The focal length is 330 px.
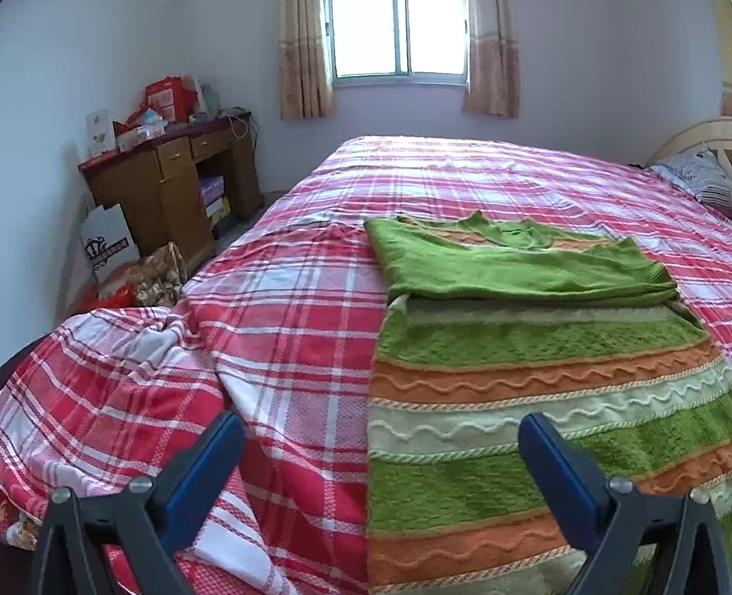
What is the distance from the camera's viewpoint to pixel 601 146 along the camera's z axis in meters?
1.811

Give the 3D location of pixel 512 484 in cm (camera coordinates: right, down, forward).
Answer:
(9.4, 11.9, 17.2)

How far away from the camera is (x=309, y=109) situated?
1.939 meters

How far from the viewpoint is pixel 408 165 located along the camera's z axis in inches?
32.88

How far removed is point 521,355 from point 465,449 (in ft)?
0.319

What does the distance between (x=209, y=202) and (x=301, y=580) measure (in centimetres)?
196.9

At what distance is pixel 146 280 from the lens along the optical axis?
124.5 centimetres

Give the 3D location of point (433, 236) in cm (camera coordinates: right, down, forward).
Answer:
(8.1, -7.5, 38.9)

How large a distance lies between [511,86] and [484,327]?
7.163 feet

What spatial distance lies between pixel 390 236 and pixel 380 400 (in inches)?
8.21

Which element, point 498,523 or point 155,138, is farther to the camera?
point 155,138

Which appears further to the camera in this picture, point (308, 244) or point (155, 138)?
point (155, 138)

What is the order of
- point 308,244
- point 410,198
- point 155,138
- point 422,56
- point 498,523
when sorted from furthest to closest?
point 422,56 → point 155,138 → point 410,198 → point 308,244 → point 498,523

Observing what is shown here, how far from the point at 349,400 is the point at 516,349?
14.3 centimetres

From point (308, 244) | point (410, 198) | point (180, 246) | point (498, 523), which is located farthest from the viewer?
point (180, 246)

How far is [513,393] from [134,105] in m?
2.366

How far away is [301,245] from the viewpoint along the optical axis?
418 mm

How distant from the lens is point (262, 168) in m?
2.254

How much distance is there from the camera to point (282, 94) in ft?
6.136

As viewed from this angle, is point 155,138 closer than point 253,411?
No

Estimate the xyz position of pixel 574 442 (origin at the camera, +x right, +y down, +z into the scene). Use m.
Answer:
(0.148, 0.101, 0.184)

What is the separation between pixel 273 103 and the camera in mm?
1980

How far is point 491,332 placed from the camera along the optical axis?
27.1 cm
